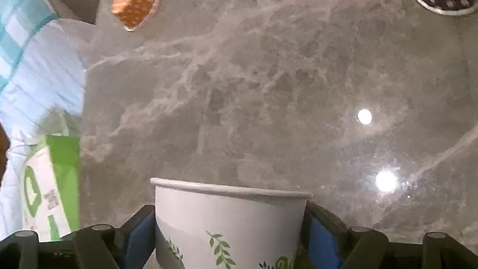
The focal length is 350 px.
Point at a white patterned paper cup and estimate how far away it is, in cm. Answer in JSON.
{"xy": [224, 243], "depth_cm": 10.8}
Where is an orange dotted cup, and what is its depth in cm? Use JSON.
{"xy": [135, 4], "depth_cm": 32.5}
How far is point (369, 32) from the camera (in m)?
0.19
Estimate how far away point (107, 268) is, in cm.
7.5
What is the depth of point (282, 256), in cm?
11.5
